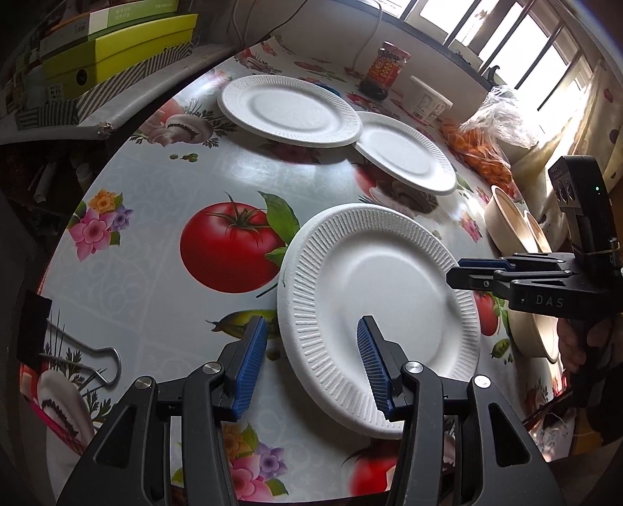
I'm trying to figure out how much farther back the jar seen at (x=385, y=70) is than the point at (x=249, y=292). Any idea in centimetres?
21.2 cm.
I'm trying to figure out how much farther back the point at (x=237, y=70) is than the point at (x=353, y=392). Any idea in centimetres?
16.1 cm.
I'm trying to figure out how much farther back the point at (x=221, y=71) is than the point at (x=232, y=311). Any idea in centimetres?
11.9 cm.
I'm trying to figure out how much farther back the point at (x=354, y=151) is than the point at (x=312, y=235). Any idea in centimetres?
10.0 cm.
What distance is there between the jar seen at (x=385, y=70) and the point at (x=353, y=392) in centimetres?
52.7 cm.
